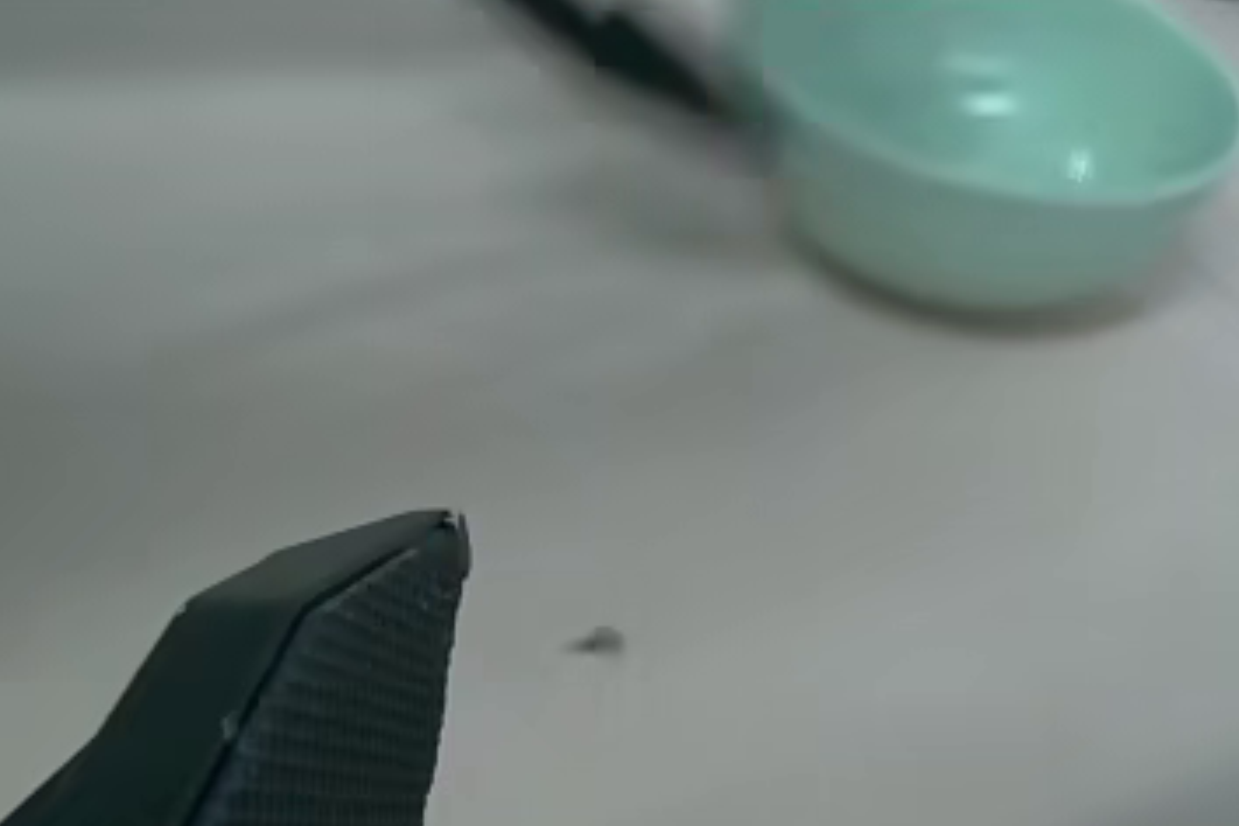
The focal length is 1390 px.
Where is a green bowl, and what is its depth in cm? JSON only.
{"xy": [1002, 131], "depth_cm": 39.8}
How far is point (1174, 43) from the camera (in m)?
0.390
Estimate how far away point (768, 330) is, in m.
0.320
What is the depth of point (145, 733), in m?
0.067
